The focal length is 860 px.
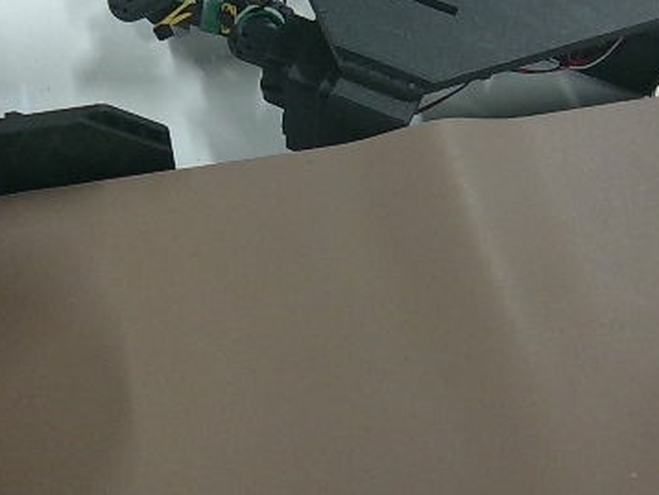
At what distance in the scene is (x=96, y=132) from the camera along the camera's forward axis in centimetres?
46.1

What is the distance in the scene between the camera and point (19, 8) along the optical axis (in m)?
0.667

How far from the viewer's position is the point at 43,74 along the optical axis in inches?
25.28

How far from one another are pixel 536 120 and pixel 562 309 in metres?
0.120

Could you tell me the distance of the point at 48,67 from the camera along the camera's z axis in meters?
0.645

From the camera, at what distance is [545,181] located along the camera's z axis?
50.7 cm

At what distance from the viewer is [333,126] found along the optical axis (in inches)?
21.27

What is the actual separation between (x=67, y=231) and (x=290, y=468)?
0.179m

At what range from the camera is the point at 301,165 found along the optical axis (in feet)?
1.643

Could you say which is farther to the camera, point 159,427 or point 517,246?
point 517,246

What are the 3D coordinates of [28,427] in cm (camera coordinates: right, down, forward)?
(-15.1, 9.0, 42.7)

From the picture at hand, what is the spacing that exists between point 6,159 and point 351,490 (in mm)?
255

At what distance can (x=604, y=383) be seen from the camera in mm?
458

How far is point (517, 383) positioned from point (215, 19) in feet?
1.173

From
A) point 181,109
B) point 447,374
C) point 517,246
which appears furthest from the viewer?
point 181,109

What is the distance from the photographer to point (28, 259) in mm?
465

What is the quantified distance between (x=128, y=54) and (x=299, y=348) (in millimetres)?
318

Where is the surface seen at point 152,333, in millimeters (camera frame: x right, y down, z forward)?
(-94, 45, 452)

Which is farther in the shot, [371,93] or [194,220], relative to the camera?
[371,93]

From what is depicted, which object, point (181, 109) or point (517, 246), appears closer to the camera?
point (517, 246)

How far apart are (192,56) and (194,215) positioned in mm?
220

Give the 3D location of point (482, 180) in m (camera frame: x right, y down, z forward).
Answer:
(0.088, -0.039, 0.503)

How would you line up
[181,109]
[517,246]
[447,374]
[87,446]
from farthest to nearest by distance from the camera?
[181,109] → [517,246] → [447,374] → [87,446]
